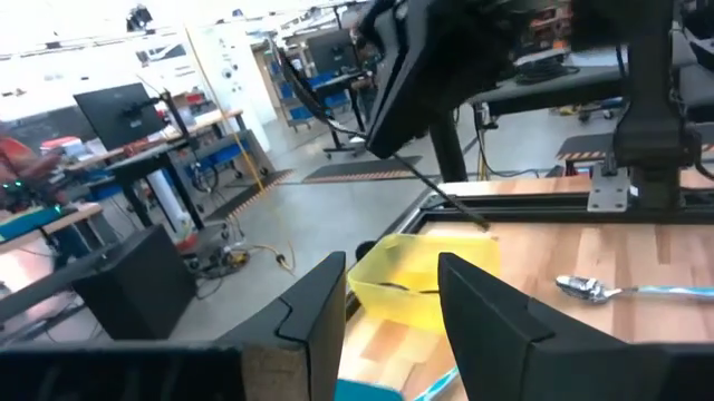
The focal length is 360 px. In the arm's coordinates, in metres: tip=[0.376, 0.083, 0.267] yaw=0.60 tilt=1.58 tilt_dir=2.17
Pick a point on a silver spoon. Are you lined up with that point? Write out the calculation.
Silver spoon: pixel (586, 289)
Going straight down, the gripper lands: below the image
Error right in the image ≈ 0.196 m
Error up in the image ≈ 0.266 m
Image right, in the arm's axes = (cos(yaw), sin(yaw)) = (cos(0.60), sin(0.60)) = (0.825, 0.565)
Image up, in the arm's axes = (-sin(yaw), cos(yaw)) = (-0.565, 0.825)
Move = error right × image right + error up × image up = 0.196 × (0.825, 0.565) + 0.266 × (-0.565, 0.825) = (0.011, 0.330) m
Goal = tip + move = (0.376, 0.083) + (0.011, 0.330) = (0.387, 0.413) m
Length of the move = √(0.011² + 0.330²) = 0.330 m
Lined up (within 0.02 m)? 0.330 ≥ 0.02, so no
